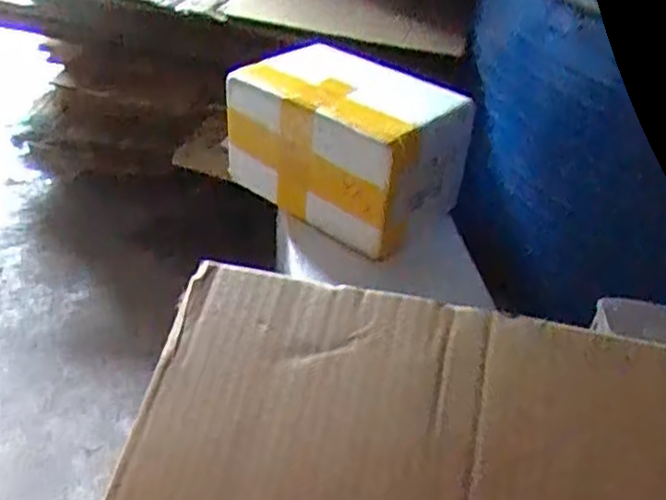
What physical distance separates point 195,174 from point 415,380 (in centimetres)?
83.3

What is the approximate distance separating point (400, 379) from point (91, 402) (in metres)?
0.667

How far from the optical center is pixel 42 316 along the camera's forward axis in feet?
3.354

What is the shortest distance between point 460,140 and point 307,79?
263mm

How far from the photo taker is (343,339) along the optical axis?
15.26 inches

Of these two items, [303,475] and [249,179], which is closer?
[303,475]

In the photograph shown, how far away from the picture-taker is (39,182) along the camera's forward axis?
1290mm

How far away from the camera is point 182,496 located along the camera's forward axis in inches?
13.75

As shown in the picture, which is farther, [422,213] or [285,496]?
[422,213]

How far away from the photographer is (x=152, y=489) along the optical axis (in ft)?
1.155

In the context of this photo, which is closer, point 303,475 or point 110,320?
point 303,475

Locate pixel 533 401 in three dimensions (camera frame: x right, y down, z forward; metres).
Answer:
(0.106, 0.080, 0.366)

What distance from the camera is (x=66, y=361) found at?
973 millimetres

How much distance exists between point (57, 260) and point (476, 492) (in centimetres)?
97.5

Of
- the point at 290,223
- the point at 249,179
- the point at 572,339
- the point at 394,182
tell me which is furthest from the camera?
the point at 249,179

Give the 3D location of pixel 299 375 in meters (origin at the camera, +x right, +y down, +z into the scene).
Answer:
(-0.018, 0.069, 0.378)

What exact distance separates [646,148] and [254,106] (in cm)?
56.1

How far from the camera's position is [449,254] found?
1.030 meters

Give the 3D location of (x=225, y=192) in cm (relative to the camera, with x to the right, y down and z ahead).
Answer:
(-17.2, -9.2, 110.9)

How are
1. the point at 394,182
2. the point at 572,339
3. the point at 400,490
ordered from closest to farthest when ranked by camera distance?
the point at 400,490, the point at 572,339, the point at 394,182

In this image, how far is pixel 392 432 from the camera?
355mm

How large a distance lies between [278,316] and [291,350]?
0.023 m

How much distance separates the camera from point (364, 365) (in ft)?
1.241
